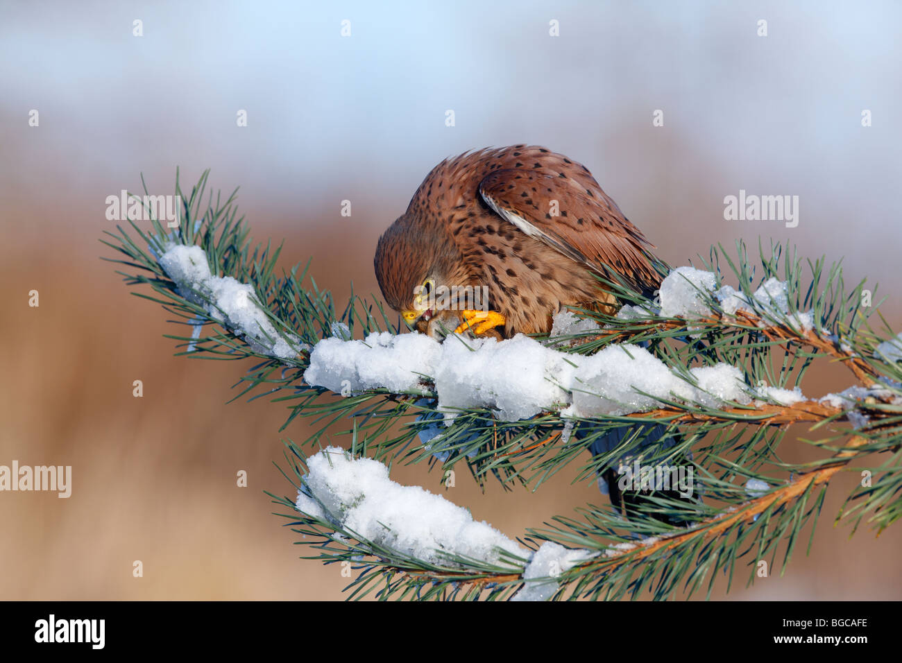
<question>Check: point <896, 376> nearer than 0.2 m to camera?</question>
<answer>No</answer>
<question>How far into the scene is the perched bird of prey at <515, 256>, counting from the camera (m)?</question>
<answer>0.456 m</answer>
